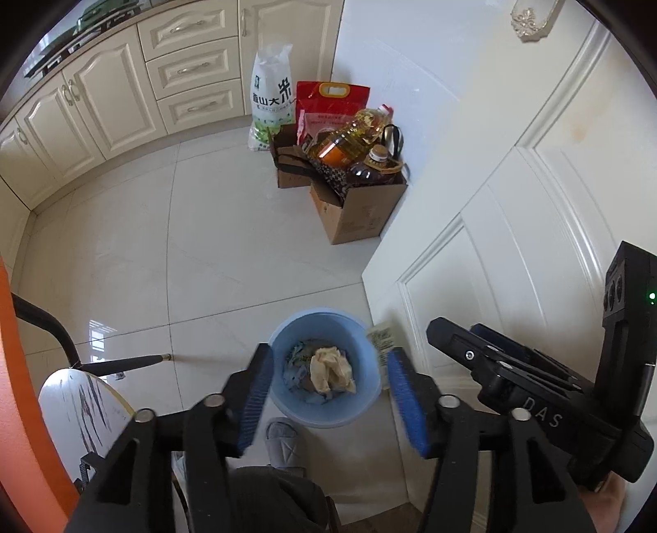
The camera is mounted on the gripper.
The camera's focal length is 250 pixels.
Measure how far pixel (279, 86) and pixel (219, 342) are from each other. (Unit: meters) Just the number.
0.896

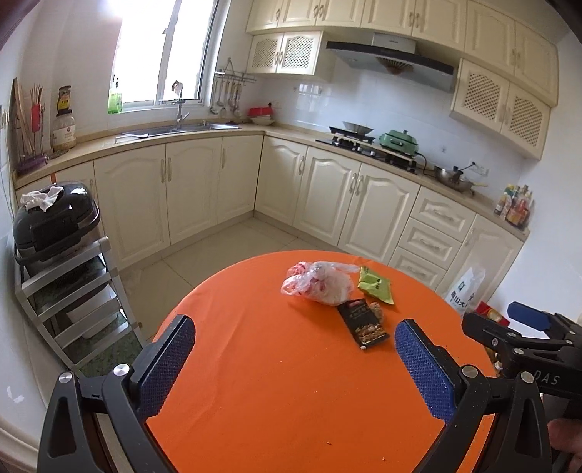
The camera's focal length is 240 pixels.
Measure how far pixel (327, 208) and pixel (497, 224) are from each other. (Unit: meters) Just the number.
1.300

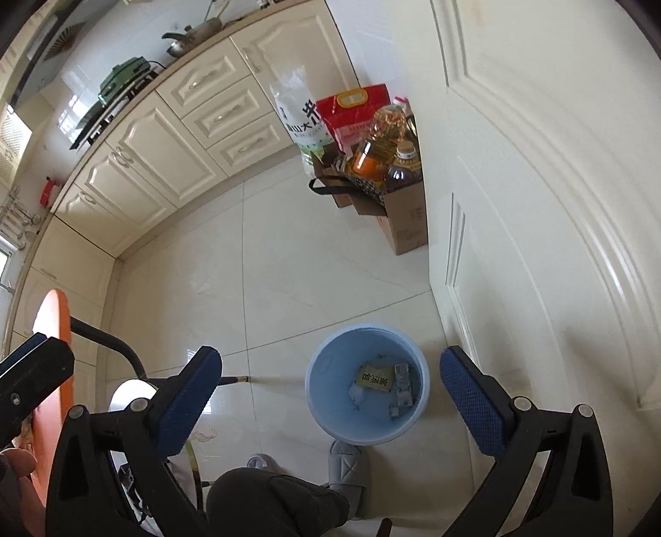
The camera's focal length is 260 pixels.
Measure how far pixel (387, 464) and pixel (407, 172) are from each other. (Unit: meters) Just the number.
0.793

